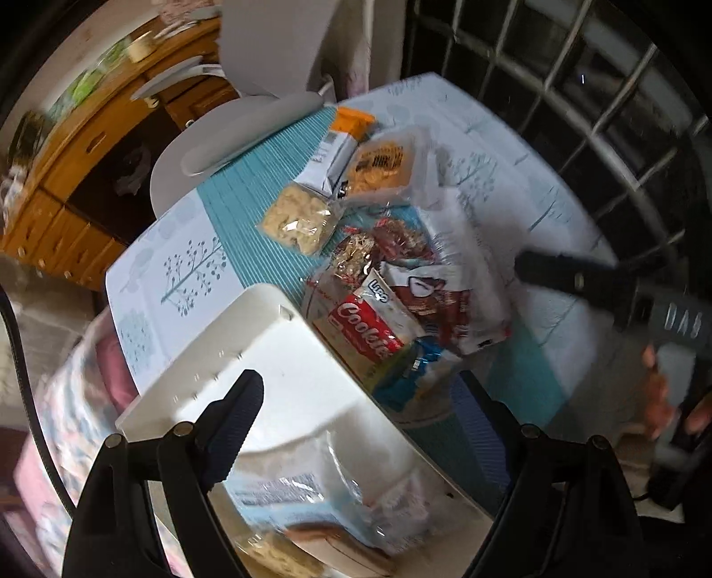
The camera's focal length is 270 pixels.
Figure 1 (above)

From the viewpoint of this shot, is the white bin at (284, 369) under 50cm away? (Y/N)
Y.
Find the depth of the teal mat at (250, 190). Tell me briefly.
Maybe 30.7cm.
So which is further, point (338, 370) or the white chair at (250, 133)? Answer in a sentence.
My answer is the white chair at (250, 133).
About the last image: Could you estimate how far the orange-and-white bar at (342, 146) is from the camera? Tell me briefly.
Maybe 28.5cm.
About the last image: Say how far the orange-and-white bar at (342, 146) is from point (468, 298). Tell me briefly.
About 22.0cm.
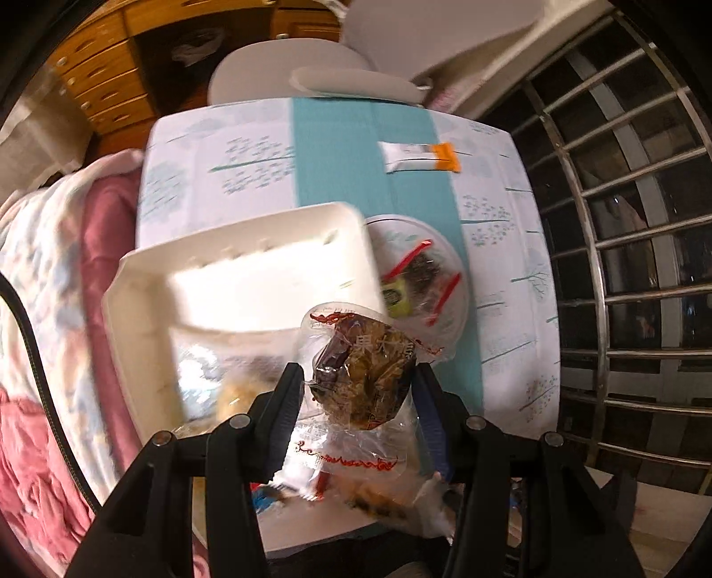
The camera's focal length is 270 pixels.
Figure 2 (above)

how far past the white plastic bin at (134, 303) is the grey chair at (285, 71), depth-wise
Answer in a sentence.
That's about 30.3cm.
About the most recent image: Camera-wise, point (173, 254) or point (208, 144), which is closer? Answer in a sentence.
I'd say point (173, 254).
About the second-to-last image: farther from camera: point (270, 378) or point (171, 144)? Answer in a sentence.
Point (171, 144) is further.
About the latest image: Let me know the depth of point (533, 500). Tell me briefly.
4.8cm.
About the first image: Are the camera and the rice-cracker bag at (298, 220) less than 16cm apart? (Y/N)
N.
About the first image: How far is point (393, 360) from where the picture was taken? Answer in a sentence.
Its depth is about 24.7cm.
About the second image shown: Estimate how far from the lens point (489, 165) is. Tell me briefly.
Looks like 40.8cm.
